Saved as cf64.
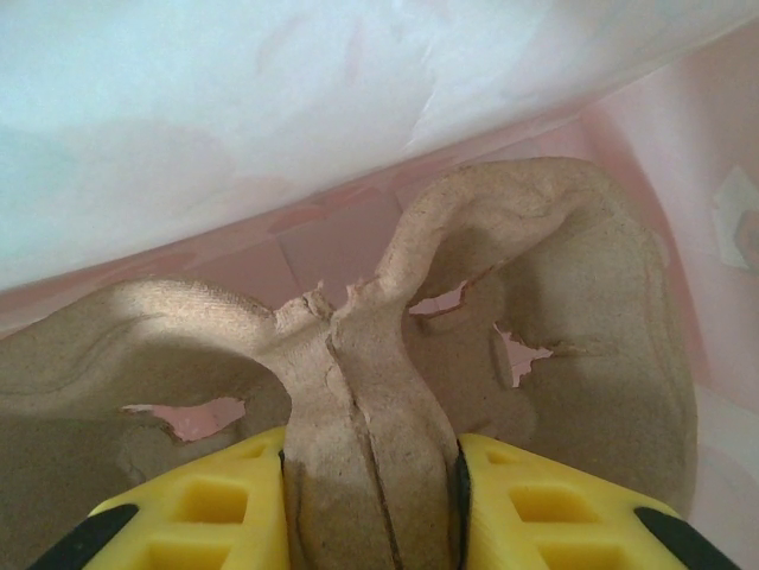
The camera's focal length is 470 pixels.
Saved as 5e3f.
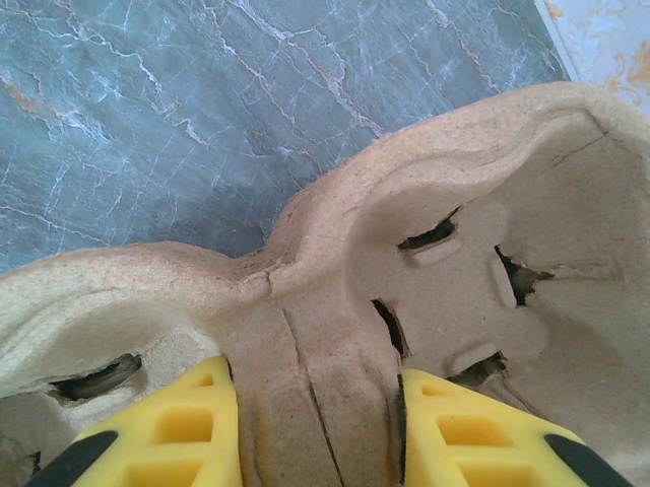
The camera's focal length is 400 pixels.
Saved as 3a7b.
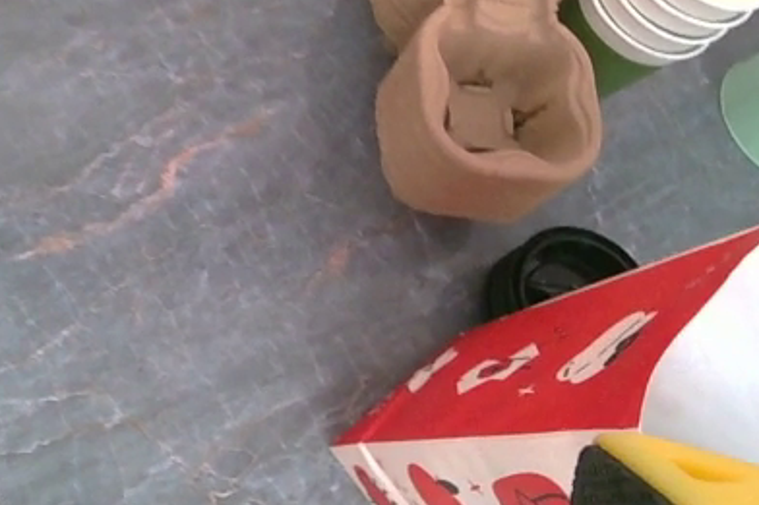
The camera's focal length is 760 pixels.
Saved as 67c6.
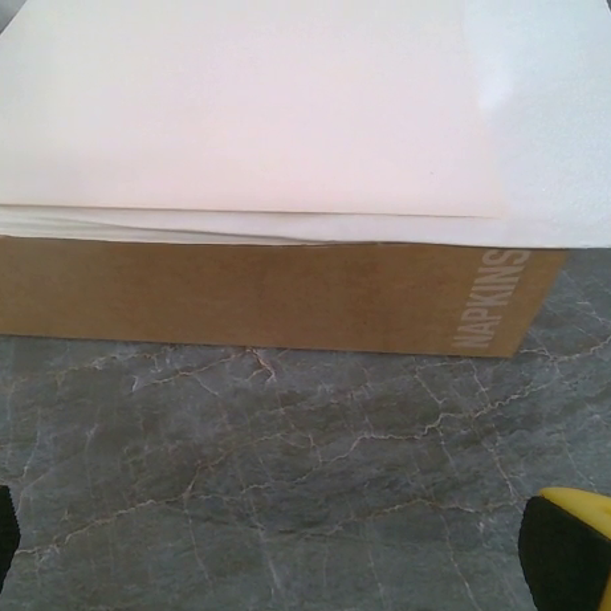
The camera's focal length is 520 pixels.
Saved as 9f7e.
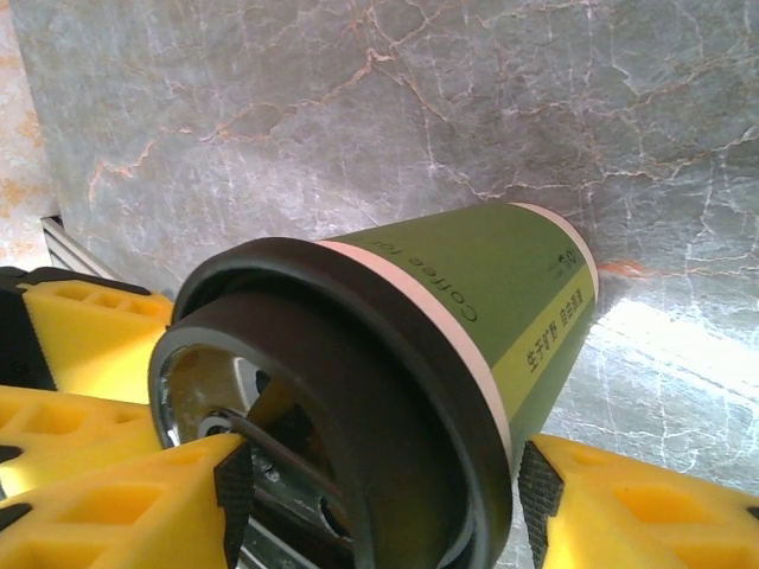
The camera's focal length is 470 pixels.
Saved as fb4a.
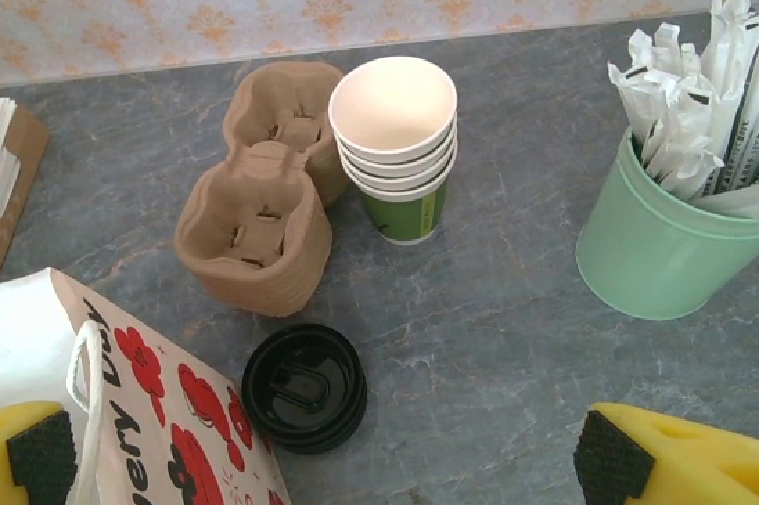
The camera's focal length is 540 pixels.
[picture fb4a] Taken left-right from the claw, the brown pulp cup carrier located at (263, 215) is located 2 inches left.
